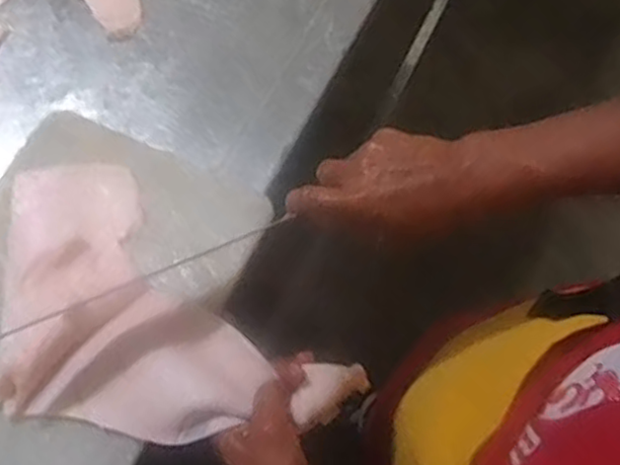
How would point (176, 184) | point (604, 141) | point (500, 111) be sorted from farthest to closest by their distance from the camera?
point (500, 111) → point (176, 184) → point (604, 141)

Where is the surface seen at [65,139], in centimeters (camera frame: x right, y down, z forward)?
(-21.5, -8.2, 60.7)

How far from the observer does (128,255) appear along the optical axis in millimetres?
572

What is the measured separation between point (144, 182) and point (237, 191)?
81 millimetres

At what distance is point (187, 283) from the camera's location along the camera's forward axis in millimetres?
565

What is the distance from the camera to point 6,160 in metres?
0.641

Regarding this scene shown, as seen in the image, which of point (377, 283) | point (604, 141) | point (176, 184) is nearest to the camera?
point (604, 141)

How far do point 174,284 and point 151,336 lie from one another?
44 mm

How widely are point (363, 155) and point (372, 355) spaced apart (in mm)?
875

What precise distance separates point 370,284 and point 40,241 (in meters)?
0.836

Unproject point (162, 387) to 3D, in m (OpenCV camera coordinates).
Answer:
(-0.110, 0.115, 0.519)

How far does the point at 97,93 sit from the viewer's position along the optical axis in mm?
670

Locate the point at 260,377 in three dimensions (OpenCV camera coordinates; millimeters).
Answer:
(-39, 112, 541)

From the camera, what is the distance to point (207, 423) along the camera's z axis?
1.712ft

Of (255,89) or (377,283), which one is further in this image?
(377,283)

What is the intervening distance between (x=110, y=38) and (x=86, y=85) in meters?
0.055

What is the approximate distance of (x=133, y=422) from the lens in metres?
0.521

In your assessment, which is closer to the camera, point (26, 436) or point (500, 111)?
point (26, 436)

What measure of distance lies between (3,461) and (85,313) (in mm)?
125

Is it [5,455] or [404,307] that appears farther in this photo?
[404,307]

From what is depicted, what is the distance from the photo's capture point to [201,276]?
1.874 feet

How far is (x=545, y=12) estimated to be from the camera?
1.589m

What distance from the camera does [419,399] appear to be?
63.7 cm
